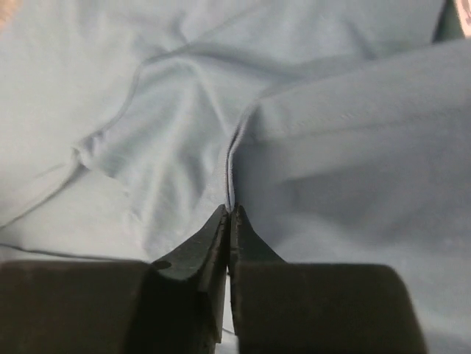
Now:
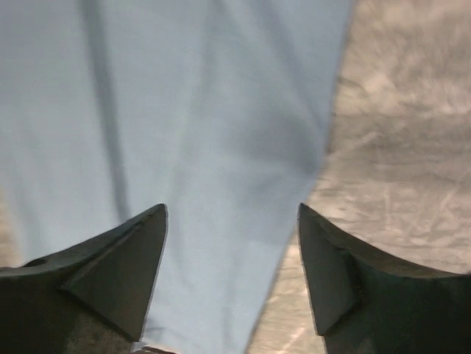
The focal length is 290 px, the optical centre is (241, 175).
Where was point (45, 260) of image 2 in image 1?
on the gripper
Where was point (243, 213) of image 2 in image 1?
out of view
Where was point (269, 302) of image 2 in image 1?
out of view
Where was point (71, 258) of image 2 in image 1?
on the gripper
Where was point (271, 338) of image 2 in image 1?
out of view
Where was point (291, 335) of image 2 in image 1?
out of view
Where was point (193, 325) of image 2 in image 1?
out of view
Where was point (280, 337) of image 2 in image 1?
out of view
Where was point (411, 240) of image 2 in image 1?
out of view
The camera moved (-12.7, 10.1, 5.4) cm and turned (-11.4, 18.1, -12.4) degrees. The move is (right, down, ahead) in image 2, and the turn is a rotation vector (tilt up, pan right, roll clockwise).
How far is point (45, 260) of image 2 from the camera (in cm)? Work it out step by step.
Same point in image 1: it moves with the camera, so can't triangulate
Depth by eye ≈ 7.8 cm
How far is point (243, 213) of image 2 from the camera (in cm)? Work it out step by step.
Same point in image 1: out of view, so can't triangulate
Depth by eye ≈ 21.3 cm
